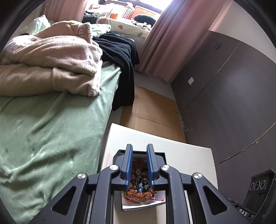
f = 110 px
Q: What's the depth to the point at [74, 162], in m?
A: 0.18
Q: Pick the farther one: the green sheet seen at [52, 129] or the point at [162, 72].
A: point at [162, 72]
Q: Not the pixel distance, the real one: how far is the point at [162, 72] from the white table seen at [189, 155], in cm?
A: 141
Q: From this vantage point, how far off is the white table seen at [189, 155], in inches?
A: 13
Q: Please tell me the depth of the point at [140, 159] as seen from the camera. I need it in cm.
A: 23
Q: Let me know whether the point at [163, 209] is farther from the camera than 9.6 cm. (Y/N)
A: Y.
